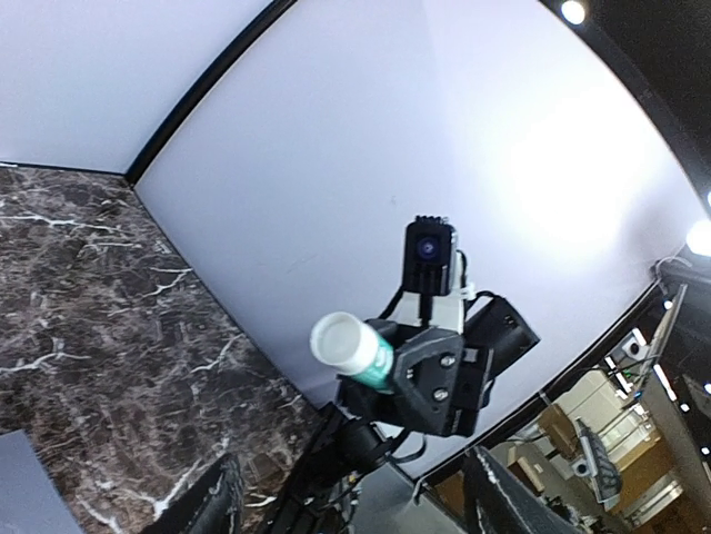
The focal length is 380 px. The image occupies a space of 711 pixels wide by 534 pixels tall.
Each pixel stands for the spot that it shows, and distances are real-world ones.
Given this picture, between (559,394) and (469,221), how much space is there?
40.7cm

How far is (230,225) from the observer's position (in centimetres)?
81.6

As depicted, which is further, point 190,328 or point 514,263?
point 514,263

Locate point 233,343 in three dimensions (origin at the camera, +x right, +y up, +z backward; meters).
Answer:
(-0.213, -0.142, -0.694)

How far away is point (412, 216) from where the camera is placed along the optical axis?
72.8cm

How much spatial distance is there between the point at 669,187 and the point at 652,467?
564.1cm

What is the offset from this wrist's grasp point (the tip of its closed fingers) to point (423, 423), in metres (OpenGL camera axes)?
(0.042, -0.034, -0.111)

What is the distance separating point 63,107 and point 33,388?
0.504 metres

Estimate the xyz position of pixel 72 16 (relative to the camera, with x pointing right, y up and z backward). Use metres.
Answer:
(-0.424, 0.390, -0.393)

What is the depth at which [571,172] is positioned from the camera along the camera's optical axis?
0.646 m

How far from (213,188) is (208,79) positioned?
26.0 centimetres

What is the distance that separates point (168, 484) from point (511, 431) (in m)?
0.661

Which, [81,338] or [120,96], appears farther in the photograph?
[120,96]

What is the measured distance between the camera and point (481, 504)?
0.072 m

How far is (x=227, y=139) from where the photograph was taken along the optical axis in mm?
798

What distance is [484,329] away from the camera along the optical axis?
305mm

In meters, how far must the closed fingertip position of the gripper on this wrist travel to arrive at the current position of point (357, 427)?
0.486

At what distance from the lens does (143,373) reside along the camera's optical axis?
1.534 ft

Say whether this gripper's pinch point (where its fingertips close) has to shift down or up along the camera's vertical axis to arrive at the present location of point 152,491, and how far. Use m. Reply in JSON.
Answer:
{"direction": "down", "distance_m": 0.199}

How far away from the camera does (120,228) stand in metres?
0.643

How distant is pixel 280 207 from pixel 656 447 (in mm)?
6172

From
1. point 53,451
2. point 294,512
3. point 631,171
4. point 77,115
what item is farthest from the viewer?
point 631,171

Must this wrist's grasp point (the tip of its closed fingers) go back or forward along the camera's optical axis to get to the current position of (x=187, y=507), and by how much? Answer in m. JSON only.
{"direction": "back", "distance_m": 0.030}

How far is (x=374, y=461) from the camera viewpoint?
515mm

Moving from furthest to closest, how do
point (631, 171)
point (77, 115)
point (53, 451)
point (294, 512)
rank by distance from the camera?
point (631, 171), point (77, 115), point (294, 512), point (53, 451)

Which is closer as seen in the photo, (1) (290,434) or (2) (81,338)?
(2) (81,338)

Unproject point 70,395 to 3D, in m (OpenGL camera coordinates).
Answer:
(-0.319, -0.147, -0.345)
